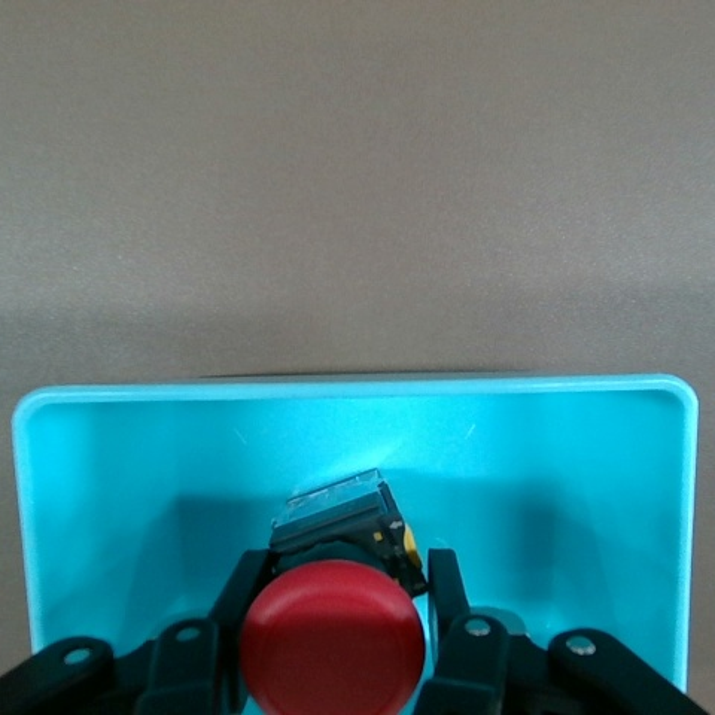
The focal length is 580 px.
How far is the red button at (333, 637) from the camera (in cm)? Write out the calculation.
Actual span ≈ 3.8 cm
Endpoints: (242, 637), (423, 637)
Span in the image = 423 - 242 = 181 px
Distance from the camera = focal length * actual span / span in the image = 580 * 3.8 / 181 = 12.2 cm
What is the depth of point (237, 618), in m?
0.125
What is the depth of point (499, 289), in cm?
19.0
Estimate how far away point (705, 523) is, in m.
0.201
